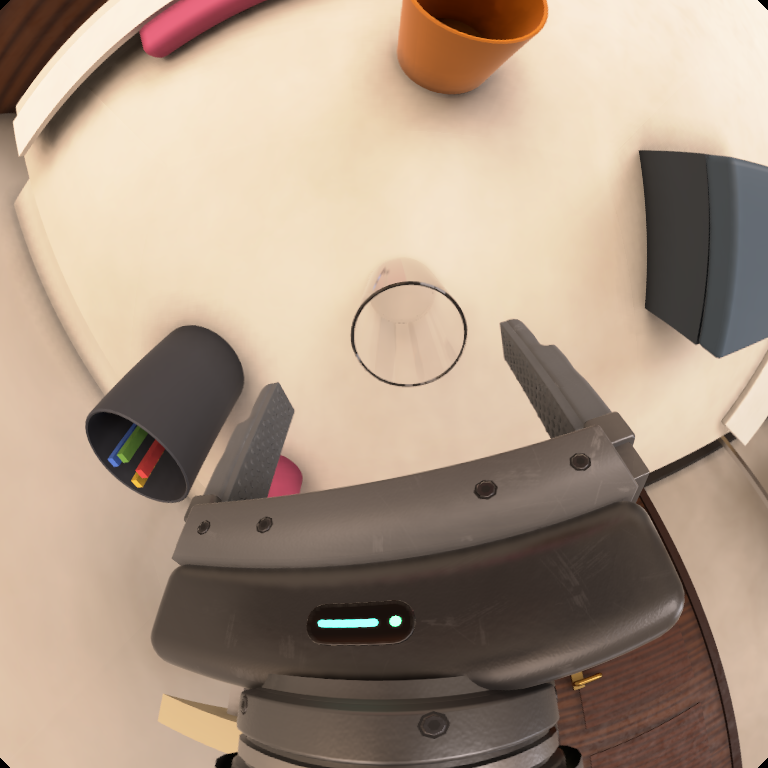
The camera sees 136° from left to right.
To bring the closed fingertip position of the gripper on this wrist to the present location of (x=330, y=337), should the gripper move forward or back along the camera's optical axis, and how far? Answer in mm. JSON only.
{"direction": "forward", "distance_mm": 123}

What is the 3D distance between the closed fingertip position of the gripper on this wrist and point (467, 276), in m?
0.14

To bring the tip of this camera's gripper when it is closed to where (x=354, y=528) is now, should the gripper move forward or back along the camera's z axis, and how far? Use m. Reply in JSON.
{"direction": "back", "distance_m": 0.093}

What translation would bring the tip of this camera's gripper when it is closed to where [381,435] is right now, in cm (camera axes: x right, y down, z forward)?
(-0.5, 6.2, 18.7)

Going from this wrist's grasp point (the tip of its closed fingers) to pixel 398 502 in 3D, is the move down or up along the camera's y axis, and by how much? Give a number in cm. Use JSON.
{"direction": "down", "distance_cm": 3.2}

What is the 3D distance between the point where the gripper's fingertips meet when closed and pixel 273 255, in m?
0.15

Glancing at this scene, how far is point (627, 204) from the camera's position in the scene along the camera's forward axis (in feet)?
0.65

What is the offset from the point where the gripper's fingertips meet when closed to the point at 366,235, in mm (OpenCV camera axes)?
(-16, -106, 74)

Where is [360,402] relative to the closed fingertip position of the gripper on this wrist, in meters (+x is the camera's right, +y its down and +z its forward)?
(-0.026, 0.025, 0.162)

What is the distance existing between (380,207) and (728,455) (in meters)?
2.77

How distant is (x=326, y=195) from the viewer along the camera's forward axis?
210 mm

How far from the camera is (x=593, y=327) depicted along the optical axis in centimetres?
26.7

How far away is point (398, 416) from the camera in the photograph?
32.7 centimetres

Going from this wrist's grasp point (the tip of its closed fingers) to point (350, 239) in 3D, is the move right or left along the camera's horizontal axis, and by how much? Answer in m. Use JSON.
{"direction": "left", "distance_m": 0.028}

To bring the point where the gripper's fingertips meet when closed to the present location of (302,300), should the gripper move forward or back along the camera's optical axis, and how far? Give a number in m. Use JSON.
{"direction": "forward", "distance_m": 0.103}

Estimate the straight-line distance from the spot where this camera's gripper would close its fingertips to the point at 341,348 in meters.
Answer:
0.14

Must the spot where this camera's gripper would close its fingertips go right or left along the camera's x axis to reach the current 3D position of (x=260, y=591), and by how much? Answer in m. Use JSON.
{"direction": "left", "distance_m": 0.027}

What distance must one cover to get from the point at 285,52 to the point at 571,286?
30.6 centimetres

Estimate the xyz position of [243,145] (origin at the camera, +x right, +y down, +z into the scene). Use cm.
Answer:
(-10.7, -18.1, 18.2)

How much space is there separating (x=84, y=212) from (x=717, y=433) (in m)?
0.98
